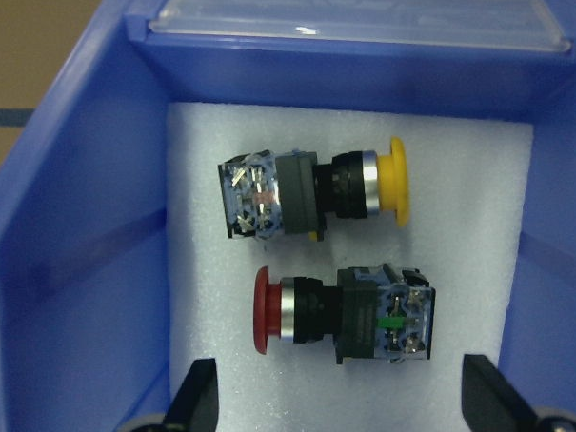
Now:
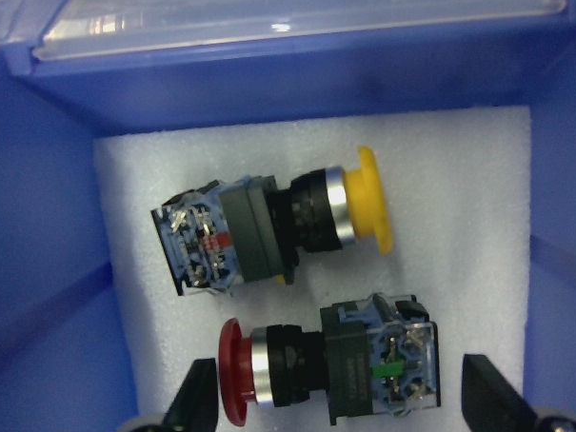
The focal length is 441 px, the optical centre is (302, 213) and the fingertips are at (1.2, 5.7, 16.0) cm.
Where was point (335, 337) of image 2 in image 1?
[352, 289]
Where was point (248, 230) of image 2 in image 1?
[295, 191]
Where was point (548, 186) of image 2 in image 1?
[541, 192]
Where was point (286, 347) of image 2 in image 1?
[310, 294]
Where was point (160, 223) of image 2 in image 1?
[223, 176]
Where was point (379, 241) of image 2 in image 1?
[399, 215]
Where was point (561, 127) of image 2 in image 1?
[556, 144]
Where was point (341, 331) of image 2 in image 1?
[357, 285]
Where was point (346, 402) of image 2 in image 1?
[353, 345]
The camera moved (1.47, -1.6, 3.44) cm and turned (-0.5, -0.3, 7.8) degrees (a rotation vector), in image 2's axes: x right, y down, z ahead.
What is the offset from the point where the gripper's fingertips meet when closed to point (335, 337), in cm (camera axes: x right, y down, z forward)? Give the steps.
In image 1: (352, 289)
Lens distortion: small
Corrected for the turn = (352, 289) rotated by (0.5, 0.3, -7.8) degrees = (364, 277)
Parallax in y = 277 − 337 = -60 px
Pixels from centre = 277 − 213 = 64 px
Depth = (focal length × move down − pixels from centre × move ahead) ÷ parallax = (441 × (-1.6) − 64 × 3.44) ÷ (-60) = (-705.6 − 220.16) ÷ (-60) = -925.76 ÷ (-60) = 15.4 cm
Right of the camera = (x − centre x) × depth ÷ focal length = (335 − 302) × 15.4 ÷ 441 = 1.2 cm
Down from the camera = (y − centre y) × depth ÷ focal length = (337 − 213) × 15.4 ÷ 441 = 4.3 cm
Offset = (right, down, depth) − fingertips = (1.2, 4.3, 15.4) − (1.2, 5.7, 16.0) = (0.0, -1.4, -0.6) cm
Would the fingertips close on that exact spot? maybe
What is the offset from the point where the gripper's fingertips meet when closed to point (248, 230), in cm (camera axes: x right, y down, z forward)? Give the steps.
In image 1: (295, 191)
Lens distortion: small
Corrected for the turn = (295, 191) rotated by (0.5, 0.3, -7.8) degrees = (294, 188)
Parallax in x = 294 − 248 = 46 px
Pixels from centre = 294 − 302 = -8 px
Depth = (focal length × move right − pixels from centre × move ahead) ÷ parallax = (441 × 1.47 − (-8) × 3.44) ÷ 46 = (648.27 − (-27.52)) ÷ 46 = 675.79 ÷ 46 = 14.7 cm
Right of the camera = (x − centre x) × depth ÷ focal length = (248 − 302) × 14.7 ÷ 441 = -1.8 cm
Down from the camera = (y − centre y) × depth ÷ focal length = (230 − 213) × 14.7 ÷ 441 = 0.6 cm
Offset = (right, down, depth) − fingertips = (-1.8, 0.6, 14.7) − (1.2, 5.7, 16.0) = (-3.0, -5.1, -1.3) cm
Would the fingertips close on that exact spot? no
